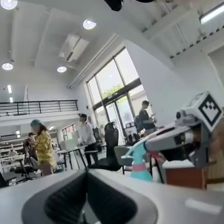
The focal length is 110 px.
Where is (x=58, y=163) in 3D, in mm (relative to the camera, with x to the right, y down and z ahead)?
(-1374, 1414, 2604)

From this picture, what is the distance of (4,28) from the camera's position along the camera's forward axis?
2733 mm

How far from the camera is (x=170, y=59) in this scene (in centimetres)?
342.6

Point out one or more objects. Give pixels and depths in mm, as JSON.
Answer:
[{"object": "bottle", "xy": [140, 166], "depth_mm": 241}]

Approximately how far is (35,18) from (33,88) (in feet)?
12.541

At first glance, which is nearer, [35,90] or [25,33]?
[25,33]

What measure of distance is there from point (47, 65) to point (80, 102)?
3.208 metres

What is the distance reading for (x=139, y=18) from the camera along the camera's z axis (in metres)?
1.689

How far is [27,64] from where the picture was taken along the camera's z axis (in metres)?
5.113

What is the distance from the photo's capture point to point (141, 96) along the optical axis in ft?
15.972

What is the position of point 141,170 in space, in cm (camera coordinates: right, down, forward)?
(7.0, 12.9, 23.9)

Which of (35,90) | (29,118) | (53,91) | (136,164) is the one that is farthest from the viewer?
(53,91)

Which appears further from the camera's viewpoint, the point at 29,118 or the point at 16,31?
the point at 29,118

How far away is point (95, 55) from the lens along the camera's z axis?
5.161 metres

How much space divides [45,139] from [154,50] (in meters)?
2.882

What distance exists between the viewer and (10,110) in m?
4.430

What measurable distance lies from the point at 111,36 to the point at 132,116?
3.652m

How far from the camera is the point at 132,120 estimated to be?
5244 millimetres
